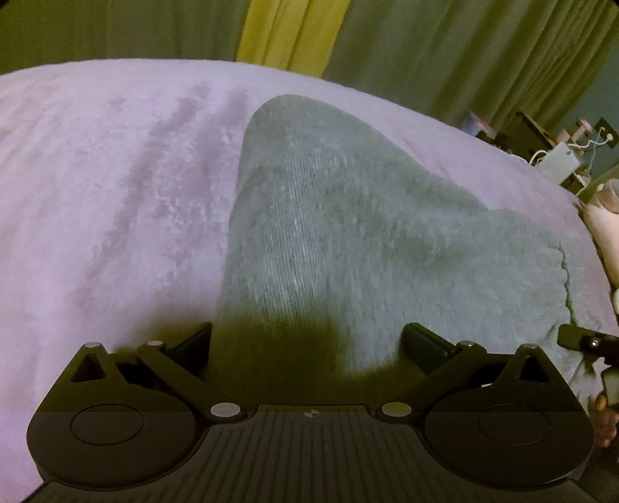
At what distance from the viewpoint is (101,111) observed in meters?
0.206

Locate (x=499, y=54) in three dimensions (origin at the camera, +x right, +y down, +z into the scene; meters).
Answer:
(0.884, -0.928, 0.895)

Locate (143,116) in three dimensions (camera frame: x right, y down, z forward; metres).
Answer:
(-0.154, -0.126, 0.217)

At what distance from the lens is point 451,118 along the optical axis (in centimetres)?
125.1

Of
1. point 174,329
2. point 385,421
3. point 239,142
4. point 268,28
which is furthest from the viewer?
point 268,28

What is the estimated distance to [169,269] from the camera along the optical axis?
6.13 inches

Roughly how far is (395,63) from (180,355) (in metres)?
1.313

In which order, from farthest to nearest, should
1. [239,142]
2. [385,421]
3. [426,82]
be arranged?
[426,82]
[239,142]
[385,421]

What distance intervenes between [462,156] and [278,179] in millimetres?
378

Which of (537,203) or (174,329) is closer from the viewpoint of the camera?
(174,329)

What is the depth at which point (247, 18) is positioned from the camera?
0.770 meters

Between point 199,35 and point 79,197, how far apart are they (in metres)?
1.006

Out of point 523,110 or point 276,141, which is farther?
point 523,110

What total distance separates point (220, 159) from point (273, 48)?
0.969 meters

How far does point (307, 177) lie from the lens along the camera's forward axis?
0.506 feet

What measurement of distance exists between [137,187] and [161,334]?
0.107m

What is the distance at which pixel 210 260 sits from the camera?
6.60 inches

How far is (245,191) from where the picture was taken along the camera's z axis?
0.151 meters

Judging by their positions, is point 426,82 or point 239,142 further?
point 426,82

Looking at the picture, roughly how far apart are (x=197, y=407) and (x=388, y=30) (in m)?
1.280

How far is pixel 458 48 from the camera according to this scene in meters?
0.912

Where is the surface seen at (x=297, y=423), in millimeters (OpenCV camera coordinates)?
(-3, 39, 58)

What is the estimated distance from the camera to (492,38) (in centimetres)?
83.2
